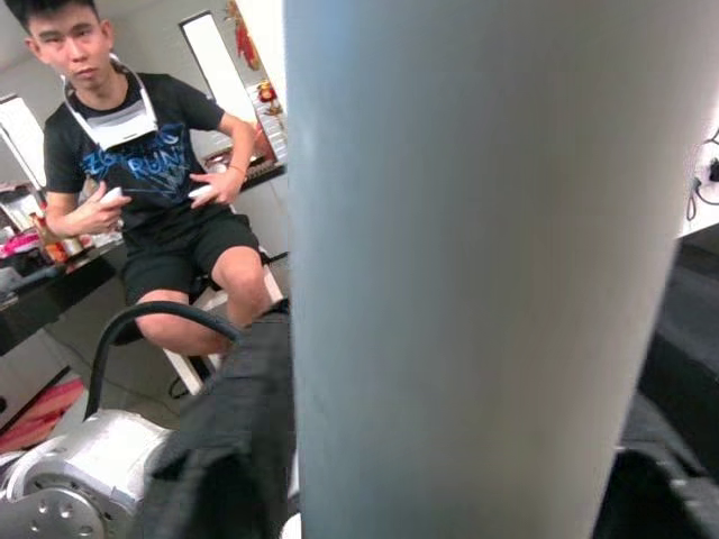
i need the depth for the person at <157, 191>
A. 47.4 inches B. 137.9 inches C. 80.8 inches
A
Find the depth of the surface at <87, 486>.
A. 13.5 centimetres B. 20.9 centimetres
B
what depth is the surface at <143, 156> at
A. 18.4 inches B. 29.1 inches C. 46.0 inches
C
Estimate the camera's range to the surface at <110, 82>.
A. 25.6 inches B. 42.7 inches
B
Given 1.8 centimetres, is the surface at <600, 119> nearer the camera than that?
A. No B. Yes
A
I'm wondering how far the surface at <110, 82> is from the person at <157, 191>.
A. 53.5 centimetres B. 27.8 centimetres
B
